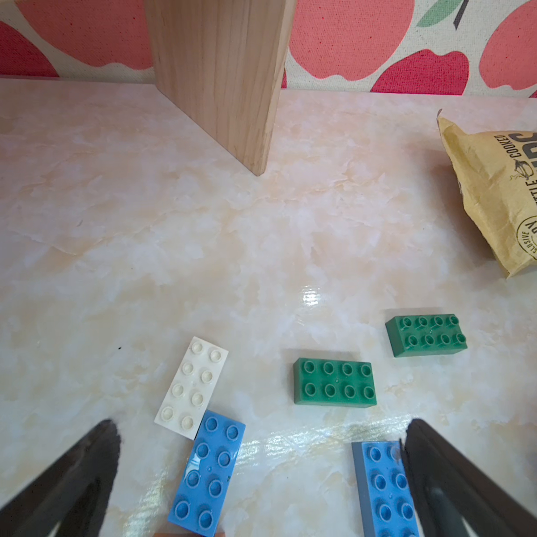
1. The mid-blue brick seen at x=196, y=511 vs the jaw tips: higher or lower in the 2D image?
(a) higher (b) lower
b
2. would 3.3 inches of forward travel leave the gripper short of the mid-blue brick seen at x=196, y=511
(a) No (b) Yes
a
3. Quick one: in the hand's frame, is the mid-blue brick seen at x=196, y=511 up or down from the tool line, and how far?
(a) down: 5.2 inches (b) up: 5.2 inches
a
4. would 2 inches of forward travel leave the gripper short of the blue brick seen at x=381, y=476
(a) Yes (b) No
a
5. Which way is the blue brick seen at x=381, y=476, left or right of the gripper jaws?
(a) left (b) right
b
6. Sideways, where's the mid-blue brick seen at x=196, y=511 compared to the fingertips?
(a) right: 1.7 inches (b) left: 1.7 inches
b
